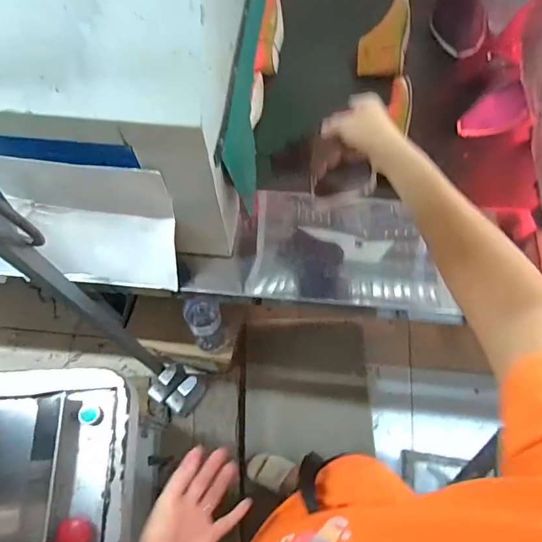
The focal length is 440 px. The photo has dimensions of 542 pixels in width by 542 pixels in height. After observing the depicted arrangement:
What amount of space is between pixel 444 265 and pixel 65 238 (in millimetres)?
626

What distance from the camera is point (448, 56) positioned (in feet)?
3.565

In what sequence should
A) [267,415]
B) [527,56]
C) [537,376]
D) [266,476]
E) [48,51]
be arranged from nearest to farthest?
[537,376] < [48,51] < [527,56] < [266,476] < [267,415]

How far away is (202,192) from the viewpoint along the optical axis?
64.8cm

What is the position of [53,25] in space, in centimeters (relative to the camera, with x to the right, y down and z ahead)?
(-24.3, -27.3, 49.9)

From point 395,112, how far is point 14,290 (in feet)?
4.360

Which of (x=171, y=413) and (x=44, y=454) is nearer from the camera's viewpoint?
(x=44, y=454)

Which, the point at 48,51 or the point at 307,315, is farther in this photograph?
the point at 307,315

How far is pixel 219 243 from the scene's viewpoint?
0.772 m

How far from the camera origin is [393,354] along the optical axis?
4.875 ft

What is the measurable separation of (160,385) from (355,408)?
24.61 inches

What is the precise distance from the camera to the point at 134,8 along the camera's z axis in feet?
1.574

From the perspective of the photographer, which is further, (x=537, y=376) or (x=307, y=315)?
(x=307, y=315)

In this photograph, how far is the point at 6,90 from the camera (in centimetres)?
52.0

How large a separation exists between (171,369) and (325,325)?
52.0 centimetres

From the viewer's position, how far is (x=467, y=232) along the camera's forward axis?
1.368 feet

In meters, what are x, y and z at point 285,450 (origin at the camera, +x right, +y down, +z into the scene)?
(0.043, 0.551, 1.321)

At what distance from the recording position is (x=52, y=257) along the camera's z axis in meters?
0.801

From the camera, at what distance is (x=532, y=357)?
0.318m

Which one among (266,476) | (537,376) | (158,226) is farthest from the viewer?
(266,476)

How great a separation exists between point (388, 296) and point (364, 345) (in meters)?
0.210

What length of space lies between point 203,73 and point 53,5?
0.574 feet

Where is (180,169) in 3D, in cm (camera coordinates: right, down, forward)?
(-12.5, -13.9, 60.8)
